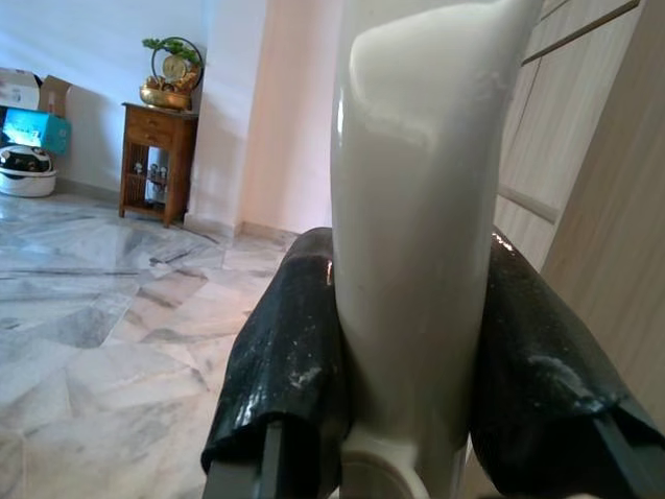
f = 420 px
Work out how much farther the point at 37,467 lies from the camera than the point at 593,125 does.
Roughly 15.9 centimeters.
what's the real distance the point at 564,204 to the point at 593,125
Roughly 13.8 centimeters.
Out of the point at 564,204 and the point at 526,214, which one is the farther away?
The point at 526,214.
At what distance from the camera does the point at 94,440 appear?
Roughly 93.3 centimeters.
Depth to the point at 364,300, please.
Roughly 5.7 centimeters.
